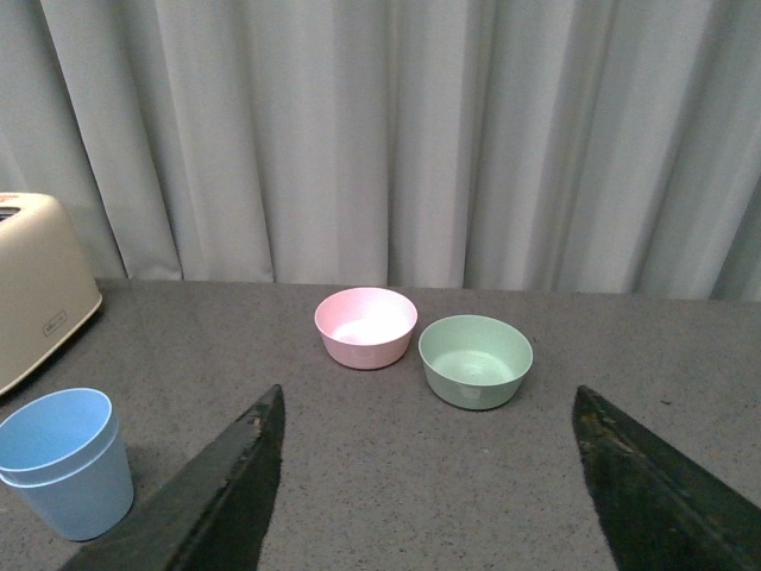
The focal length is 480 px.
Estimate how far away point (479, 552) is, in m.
0.356
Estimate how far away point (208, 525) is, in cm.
6.4
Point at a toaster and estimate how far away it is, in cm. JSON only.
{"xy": [49, 290], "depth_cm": 54.4}
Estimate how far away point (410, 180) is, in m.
0.652
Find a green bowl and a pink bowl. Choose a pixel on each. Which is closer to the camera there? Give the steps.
Green bowl: pixel (477, 356), depth ≈ 54.8 cm
Pink bowl: pixel (365, 324), depth ≈ 60.9 cm
Compare the depths: 54.8 < 60.9
Closer to the camera: green bowl
